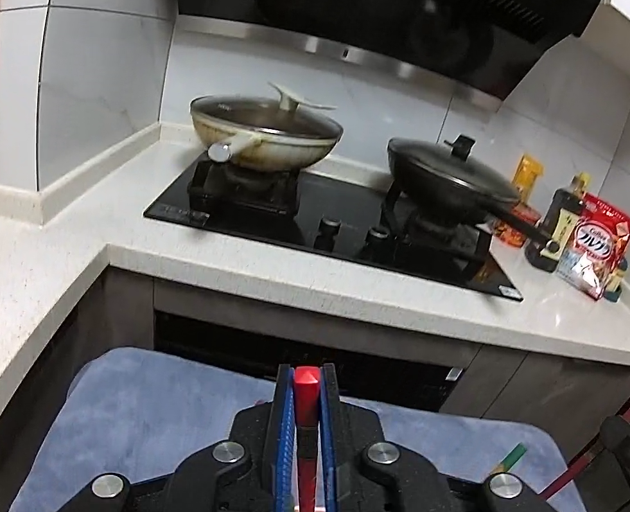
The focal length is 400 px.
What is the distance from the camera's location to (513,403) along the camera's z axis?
76.9cm

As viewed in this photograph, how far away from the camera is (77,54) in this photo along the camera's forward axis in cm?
51.8

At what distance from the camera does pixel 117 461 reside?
1.077 ft

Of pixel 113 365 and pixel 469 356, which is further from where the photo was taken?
pixel 469 356

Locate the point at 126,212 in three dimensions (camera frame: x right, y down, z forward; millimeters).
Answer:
(-337, -81, 652)

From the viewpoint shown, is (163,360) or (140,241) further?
(140,241)

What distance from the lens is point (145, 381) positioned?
431 mm

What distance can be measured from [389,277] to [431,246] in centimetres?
20.0

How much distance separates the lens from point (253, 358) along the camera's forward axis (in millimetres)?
691

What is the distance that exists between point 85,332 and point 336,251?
454 mm

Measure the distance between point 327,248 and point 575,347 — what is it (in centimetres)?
55.5

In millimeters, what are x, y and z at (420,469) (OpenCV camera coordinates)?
(22, 44, 72)

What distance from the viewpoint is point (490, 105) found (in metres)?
0.959

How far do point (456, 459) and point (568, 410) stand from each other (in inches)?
23.40

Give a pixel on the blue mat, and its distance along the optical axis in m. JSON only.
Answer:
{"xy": [151, 434], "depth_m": 0.371}

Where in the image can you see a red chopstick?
(304, 473)

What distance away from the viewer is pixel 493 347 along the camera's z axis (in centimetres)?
68.5

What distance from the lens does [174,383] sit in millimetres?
443
